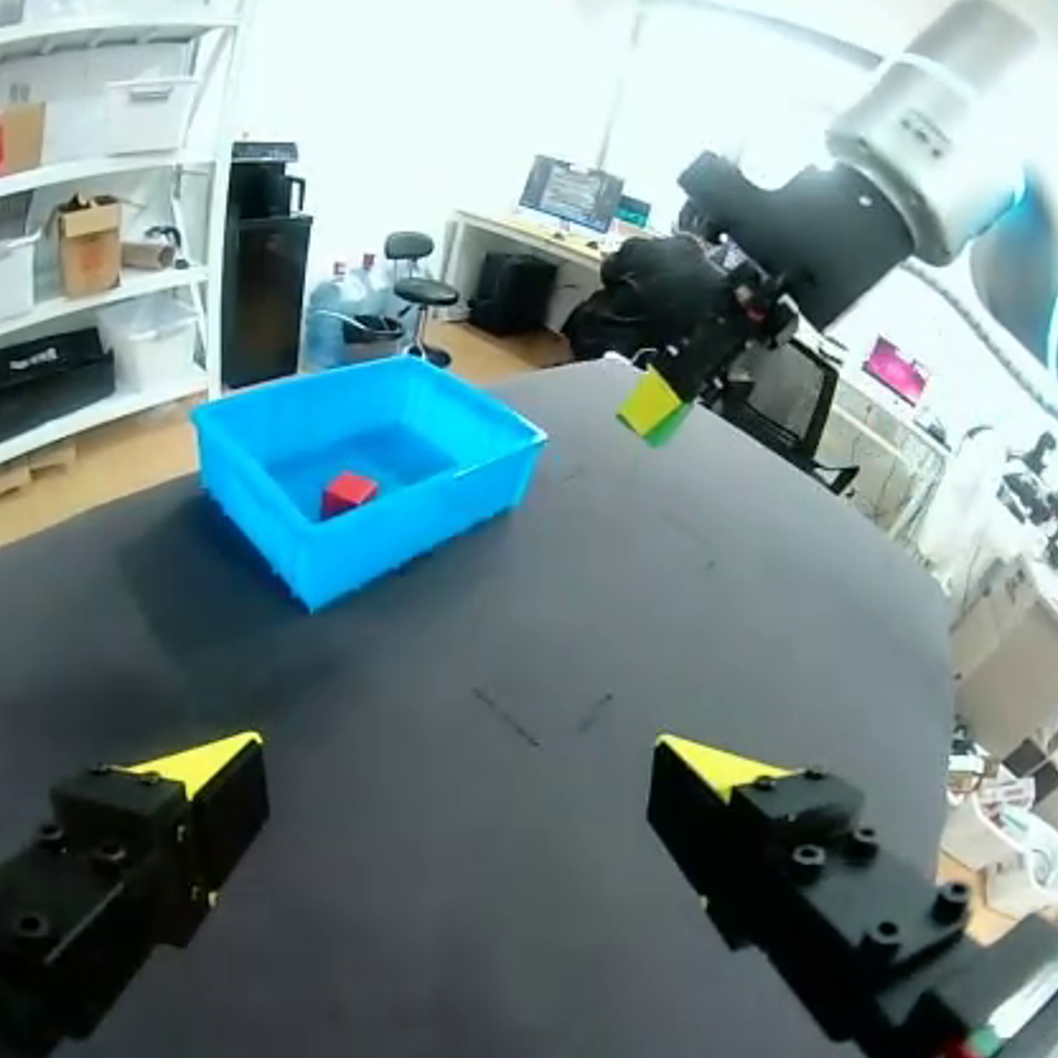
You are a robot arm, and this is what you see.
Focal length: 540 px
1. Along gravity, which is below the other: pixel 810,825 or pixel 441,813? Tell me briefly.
It's pixel 441,813.
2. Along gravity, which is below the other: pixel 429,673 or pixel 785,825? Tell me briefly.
It's pixel 429,673.
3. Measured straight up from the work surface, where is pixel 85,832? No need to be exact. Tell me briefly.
Its height is 18 centimeters.
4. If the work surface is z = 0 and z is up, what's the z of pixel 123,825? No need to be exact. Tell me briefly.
Its height is 18 centimeters.
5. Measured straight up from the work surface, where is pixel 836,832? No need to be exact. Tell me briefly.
It's 20 centimeters up.
